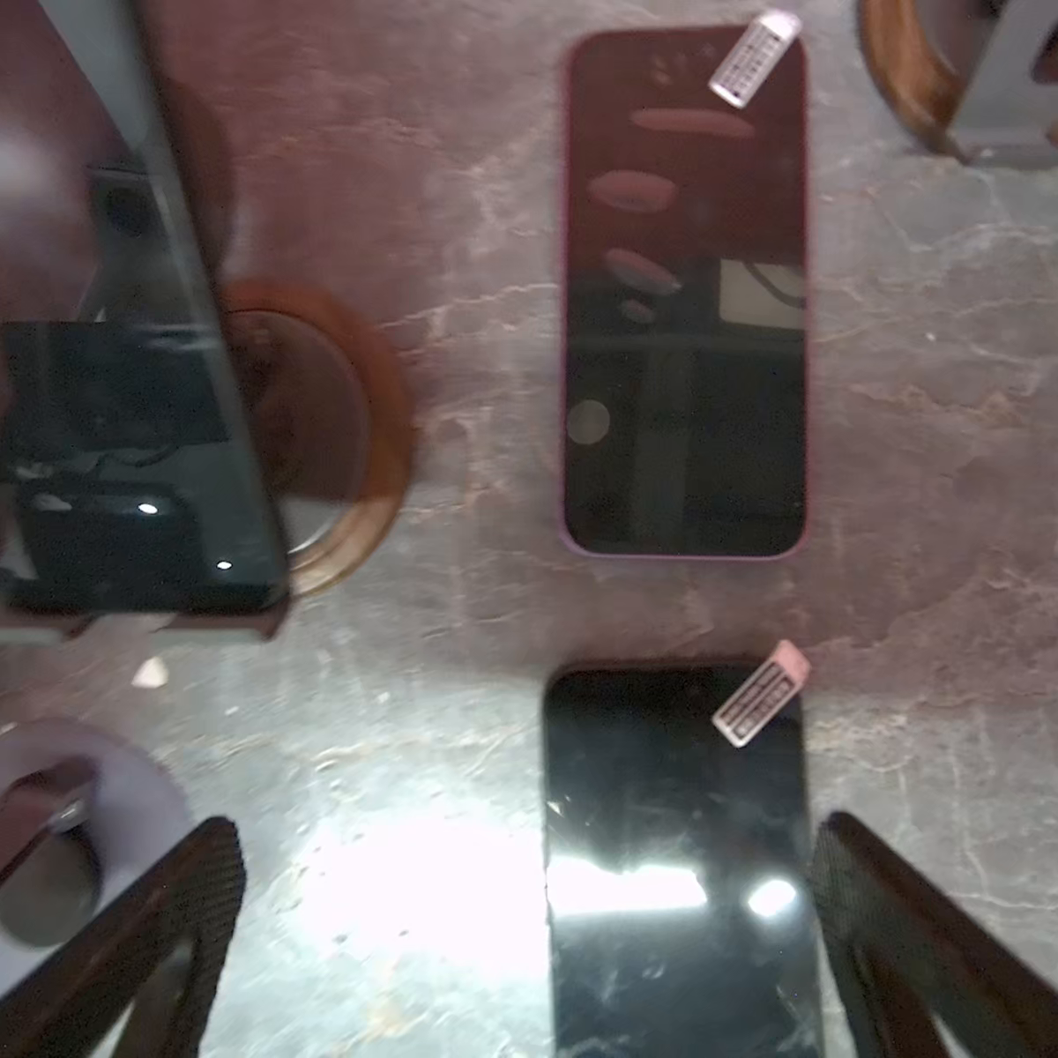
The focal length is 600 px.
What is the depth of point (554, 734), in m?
0.165
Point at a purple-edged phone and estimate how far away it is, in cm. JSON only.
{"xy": [684, 174], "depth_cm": 17.3}
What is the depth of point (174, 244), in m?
0.091
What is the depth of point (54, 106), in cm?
8.3
